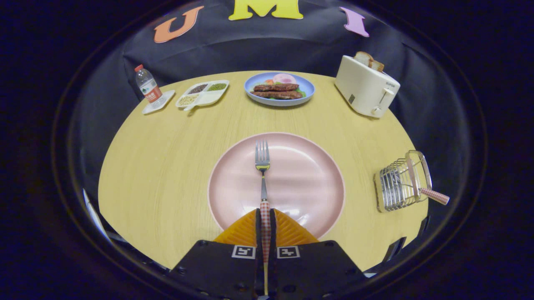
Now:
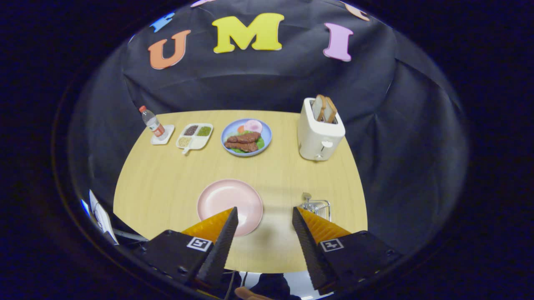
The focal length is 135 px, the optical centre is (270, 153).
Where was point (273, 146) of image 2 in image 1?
[317, 99]
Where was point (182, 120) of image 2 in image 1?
[186, 84]
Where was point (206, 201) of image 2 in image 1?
[226, 178]
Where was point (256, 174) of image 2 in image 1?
[309, 129]
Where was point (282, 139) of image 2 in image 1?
[323, 94]
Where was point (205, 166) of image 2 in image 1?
[221, 123]
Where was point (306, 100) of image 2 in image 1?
[345, 56]
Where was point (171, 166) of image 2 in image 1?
[166, 131]
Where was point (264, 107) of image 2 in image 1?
[286, 71]
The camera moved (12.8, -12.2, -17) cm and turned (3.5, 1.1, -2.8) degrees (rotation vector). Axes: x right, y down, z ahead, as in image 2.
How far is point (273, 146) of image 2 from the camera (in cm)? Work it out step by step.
In image 1: (317, 99)
Lens distortion: too large to triangulate
Depth ≈ 53.6 cm
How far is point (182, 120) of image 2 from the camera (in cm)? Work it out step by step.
In image 1: (186, 84)
Lens distortion: too large to triangulate
Depth ≈ 61.7 cm
